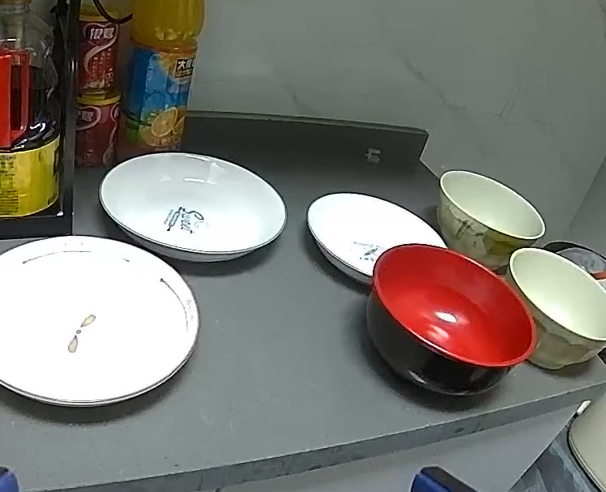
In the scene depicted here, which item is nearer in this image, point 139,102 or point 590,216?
point 139,102

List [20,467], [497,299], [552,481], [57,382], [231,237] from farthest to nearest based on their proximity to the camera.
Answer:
[552,481] → [231,237] → [497,299] → [57,382] → [20,467]

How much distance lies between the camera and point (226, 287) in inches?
22.01

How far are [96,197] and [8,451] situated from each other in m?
0.34

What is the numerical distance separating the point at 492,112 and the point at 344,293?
54.4cm

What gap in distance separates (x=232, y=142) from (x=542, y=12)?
1.813ft

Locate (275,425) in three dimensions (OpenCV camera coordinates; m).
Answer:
(-0.019, 0.135, 0.442)

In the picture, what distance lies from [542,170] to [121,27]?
835 mm

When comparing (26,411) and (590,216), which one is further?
(590,216)

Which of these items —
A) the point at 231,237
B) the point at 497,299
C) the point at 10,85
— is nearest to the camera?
the point at 10,85

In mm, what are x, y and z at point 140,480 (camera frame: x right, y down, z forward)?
(-106, 155, 371)

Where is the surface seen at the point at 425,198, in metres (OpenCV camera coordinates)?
(0.172, -0.069, 0.837)

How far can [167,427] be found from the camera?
0.41 meters

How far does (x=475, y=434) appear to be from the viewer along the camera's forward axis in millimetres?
549

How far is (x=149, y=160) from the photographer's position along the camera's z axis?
651 mm

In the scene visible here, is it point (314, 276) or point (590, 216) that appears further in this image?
point (590, 216)

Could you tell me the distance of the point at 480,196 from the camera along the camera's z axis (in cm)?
77.5

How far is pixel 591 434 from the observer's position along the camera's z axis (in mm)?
810

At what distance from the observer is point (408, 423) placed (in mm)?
480

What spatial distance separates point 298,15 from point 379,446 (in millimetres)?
531

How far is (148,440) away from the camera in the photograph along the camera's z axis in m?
0.40

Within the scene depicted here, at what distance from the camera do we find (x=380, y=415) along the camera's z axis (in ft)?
1.57

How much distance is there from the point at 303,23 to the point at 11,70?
407 millimetres
